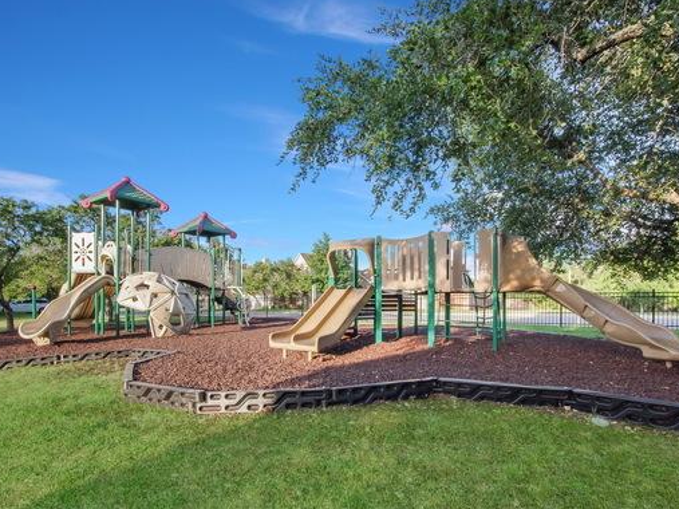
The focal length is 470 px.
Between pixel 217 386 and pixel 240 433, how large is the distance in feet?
6.09

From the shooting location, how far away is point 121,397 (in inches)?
243

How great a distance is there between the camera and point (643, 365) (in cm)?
727

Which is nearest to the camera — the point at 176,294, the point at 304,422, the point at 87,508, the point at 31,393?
the point at 87,508

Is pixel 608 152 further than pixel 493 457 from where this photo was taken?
Yes

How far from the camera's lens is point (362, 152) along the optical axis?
25.4 feet

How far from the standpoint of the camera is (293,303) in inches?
1664

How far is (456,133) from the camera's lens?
726 centimetres

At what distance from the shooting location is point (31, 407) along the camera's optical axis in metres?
5.74

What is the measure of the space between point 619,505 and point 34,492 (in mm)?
4155

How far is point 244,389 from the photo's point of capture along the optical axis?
6187 mm

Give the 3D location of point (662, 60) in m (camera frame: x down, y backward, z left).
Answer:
(-2.18, -5.46, -3.63)

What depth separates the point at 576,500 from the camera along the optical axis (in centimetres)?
324

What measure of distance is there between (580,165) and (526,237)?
218 centimetres

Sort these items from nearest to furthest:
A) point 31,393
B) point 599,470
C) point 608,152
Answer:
point 599,470 → point 31,393 → point 608,152

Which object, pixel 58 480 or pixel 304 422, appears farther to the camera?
pixel 304 422

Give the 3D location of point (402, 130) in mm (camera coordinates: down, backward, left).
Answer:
(-1703, -6509, -860)

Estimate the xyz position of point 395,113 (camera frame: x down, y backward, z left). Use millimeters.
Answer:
(-1871, -6268, -739)

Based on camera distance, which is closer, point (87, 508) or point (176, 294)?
point (87, 508)

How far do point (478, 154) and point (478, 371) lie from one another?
327 cm

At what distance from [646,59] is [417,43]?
2.62 meters

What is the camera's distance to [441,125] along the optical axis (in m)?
7.10

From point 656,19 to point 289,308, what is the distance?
125ft
